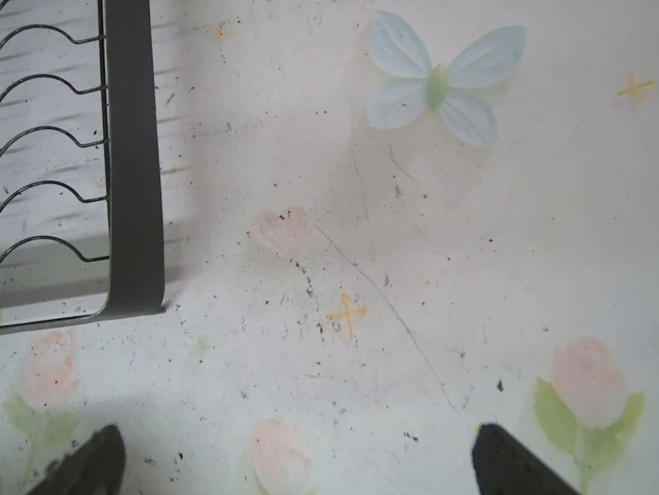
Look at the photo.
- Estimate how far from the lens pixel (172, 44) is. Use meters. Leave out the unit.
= 0.252
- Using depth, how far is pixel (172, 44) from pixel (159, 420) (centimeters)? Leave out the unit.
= 24.4
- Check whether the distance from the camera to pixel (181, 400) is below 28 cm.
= Yes.
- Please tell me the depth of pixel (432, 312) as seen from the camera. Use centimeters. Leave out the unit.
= 22.6
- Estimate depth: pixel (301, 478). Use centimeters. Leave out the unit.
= 21.4
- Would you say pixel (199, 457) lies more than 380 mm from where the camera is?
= No.
